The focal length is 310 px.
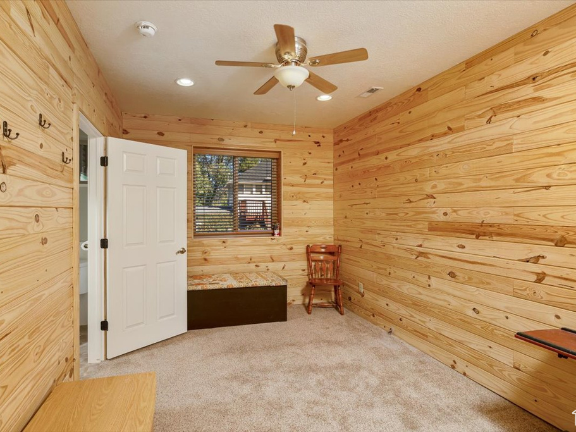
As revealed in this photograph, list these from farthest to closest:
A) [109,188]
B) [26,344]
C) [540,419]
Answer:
[109,188] > [540,419] > [26,344]

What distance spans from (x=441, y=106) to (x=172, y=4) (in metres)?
2.32

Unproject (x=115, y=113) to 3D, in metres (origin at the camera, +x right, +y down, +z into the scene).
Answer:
(-1.94, -1.15, 3.42)

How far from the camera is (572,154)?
1.93m

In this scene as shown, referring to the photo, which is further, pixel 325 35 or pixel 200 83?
pixel 200 83

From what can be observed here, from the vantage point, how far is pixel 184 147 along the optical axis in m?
4.10

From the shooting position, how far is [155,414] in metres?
2.07

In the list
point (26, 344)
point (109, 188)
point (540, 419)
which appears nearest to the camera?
point (26, 344)

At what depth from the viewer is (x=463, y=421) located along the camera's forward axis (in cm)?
204

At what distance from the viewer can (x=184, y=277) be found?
3.42 metres

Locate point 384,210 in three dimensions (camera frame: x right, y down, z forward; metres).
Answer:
(1.09, -0.06, 3.59)

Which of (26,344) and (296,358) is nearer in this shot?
(26,344)

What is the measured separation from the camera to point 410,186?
320 cm

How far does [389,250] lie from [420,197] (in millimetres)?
725

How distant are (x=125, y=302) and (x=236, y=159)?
2.39 m

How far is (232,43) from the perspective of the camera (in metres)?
2.28

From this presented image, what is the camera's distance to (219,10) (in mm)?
1912

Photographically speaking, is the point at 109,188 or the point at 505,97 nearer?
the point at 505,97

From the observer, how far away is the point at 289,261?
4.53 meters

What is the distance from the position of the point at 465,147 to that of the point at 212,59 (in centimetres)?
219

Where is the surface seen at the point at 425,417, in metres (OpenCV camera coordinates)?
(0.90, 1.32, 2.07)

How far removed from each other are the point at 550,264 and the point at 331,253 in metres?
2.70

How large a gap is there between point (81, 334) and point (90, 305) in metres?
0.84
